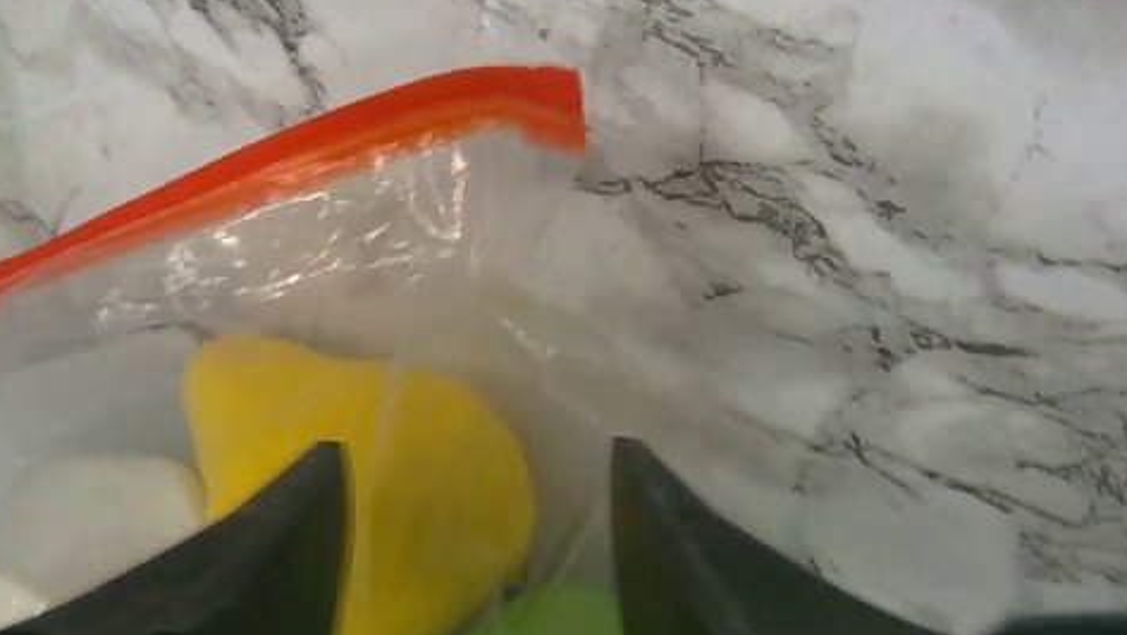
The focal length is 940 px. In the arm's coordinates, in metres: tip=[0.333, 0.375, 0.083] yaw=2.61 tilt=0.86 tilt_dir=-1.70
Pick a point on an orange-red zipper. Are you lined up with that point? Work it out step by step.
Orange-red zipper: at (416, 118)
Going straight down, the gripper lands at: (611, 400)
Gap right in the picture ≈ -0.046 m
Gap up in the picture ≈ 0.065 m
Picture right, in the arm's axes = (cos(yaw), sin(yaw)) = (cos(2.61), sin(2.61)) = (-0.862, 0.507)
Picture up, in the arm's axes = (-sin(yaw), cos(yaw)) = (-0.507, -0.862)
Move = gap right × picture right + gap up × picture up = -0.046 × (-0.862, 0.507) + 0.065 × (-0.507, -0.862) = (0.007, -0.079) m
New position = tip + move = (0.333, 0.375) + (0.007, -0.079) = (0.340, 0.296) m
Length of the move = √(0.007² + (-0.079)²) = 0.079 m
Lined up (within 0.02 m)? 0.079 ≥ 0.02, so no
